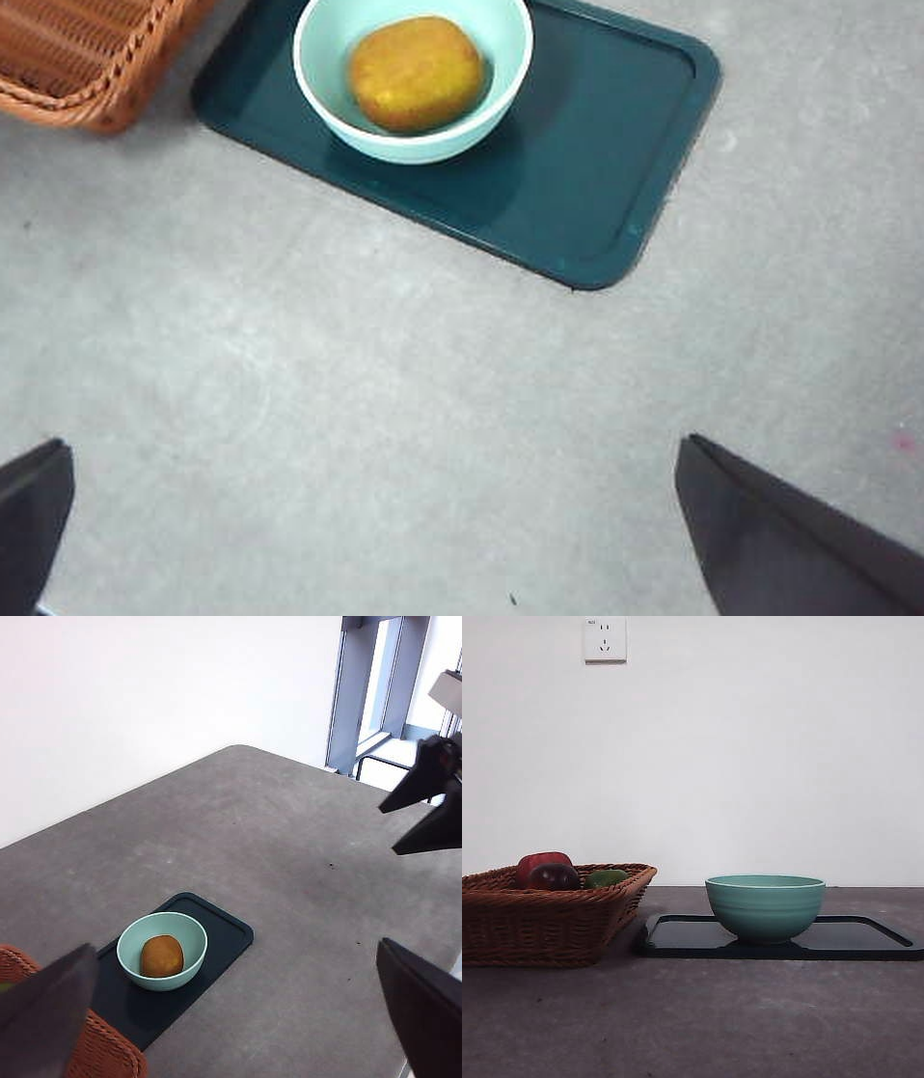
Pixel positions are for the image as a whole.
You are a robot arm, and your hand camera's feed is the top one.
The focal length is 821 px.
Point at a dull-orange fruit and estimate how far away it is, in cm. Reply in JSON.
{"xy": [415, 73], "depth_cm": 41.7}
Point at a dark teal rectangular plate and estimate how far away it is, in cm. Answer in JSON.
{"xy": [618, 157], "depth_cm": 43.9}
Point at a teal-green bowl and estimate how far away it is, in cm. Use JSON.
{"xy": [322, 13], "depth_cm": 43.5}
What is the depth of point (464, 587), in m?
0.365
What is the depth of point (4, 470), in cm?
10.9
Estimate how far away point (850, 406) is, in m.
0.380
